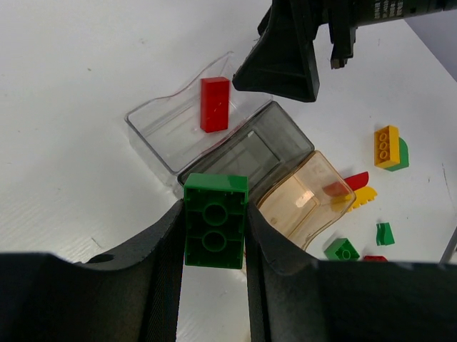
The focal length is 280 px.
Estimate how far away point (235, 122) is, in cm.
39.2
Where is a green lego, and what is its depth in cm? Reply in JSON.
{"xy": [340, 249], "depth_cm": 37.9}
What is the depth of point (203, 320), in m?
0.079
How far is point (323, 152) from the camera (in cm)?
43.0
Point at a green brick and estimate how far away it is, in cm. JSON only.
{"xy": [384, 236], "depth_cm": 41.0}
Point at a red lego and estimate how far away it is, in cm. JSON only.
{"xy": [216, 87], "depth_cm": 33.1}
